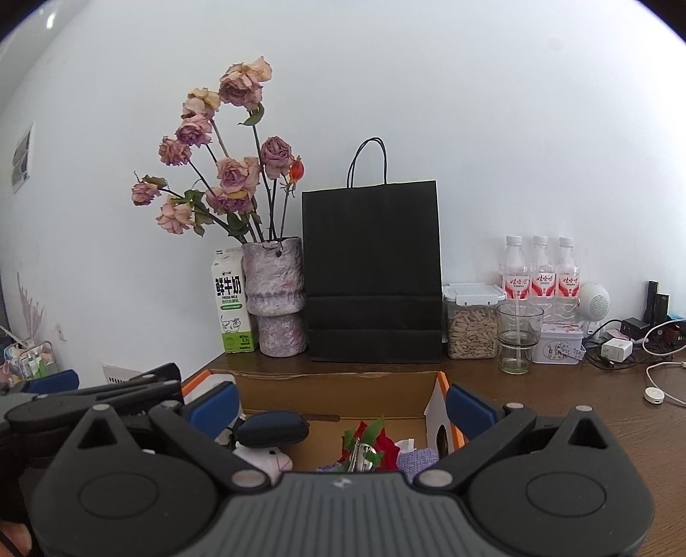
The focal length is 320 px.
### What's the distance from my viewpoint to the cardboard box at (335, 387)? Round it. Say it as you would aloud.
forty-one centimetres

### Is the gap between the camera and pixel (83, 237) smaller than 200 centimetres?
yep

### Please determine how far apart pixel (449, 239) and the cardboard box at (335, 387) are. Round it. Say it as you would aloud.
forty centimetres

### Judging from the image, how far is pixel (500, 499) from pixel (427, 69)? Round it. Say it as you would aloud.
seventy-five centimetres

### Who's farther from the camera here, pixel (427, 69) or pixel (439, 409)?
pixel (427, 69)

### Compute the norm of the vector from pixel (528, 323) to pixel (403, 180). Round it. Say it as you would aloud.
thirty-seven centimetres

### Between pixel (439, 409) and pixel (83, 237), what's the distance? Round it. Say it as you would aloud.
one hundred thirty centimetres

